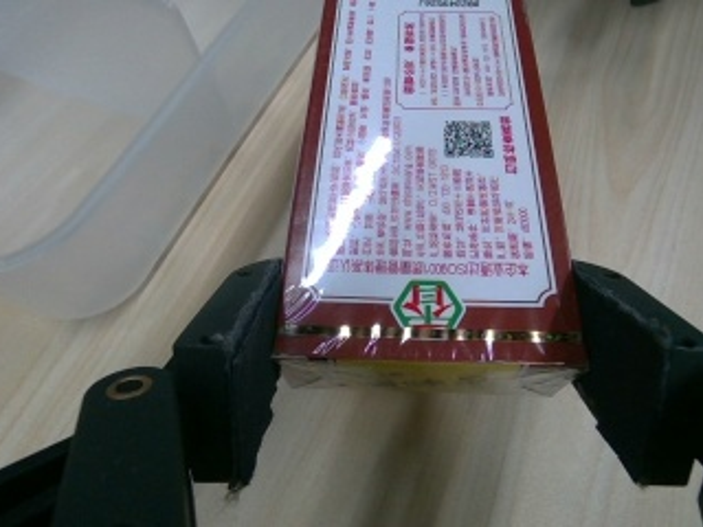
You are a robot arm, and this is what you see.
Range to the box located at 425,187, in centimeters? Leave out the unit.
9.8
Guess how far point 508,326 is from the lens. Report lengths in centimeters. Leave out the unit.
8.4
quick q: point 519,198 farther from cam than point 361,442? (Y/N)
N.
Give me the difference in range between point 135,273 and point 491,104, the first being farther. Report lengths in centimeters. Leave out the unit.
4.3
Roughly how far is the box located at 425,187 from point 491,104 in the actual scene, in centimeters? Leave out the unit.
3.1
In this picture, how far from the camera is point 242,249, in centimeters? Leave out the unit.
17.1
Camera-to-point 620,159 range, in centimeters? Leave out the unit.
18.2
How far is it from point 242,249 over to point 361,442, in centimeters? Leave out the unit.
7.7
